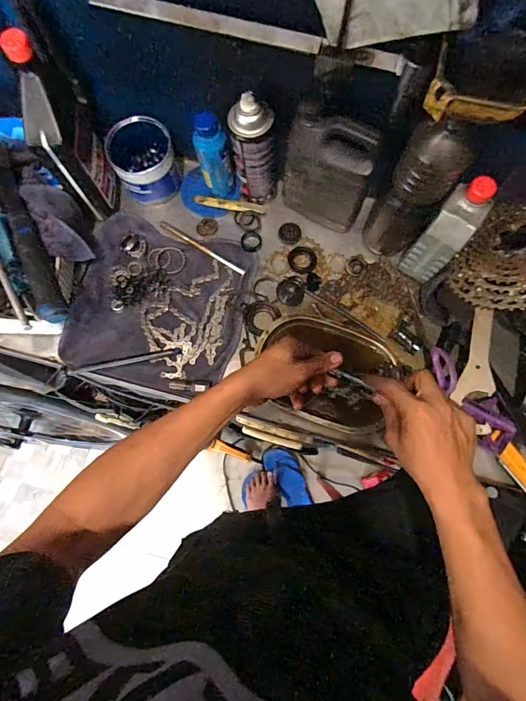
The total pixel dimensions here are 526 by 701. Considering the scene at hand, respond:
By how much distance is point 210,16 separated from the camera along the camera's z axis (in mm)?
432

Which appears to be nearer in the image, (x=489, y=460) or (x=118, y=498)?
(x=118, y=498)

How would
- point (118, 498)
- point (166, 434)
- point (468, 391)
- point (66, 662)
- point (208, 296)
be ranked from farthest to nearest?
1. point (208, 296)
2. point (468, 391)
3. point (166, 434)
4. point (118, 498)
5. point (66, 662)

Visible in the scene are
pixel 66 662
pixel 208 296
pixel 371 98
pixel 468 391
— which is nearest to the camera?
pixel 66 662

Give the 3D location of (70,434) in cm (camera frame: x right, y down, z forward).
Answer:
(-61.2, 26.6, 121.6)

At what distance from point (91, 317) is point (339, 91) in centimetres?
47.0

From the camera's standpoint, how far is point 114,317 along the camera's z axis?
61.0 cm

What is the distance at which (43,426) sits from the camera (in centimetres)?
112.0

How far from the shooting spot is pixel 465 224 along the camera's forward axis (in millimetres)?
490

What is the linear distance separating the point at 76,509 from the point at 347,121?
533 mm

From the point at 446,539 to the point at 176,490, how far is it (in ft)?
3.49

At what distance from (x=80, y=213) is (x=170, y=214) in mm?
143

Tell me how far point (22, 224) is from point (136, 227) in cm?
16.7

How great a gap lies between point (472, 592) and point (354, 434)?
23.1 cm

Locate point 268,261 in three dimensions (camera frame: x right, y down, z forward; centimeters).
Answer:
(0.9, -14.9, 64.1)

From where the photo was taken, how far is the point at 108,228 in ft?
2.13

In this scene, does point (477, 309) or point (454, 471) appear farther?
point (477, 309)

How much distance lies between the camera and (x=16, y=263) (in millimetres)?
543

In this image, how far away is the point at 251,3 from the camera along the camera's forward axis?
0.42 metres

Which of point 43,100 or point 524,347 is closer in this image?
point 43,100

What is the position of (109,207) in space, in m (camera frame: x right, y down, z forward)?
(-0.257, -0.238, 0.640)

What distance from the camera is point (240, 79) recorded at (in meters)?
0.49

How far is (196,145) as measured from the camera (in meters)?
0.56
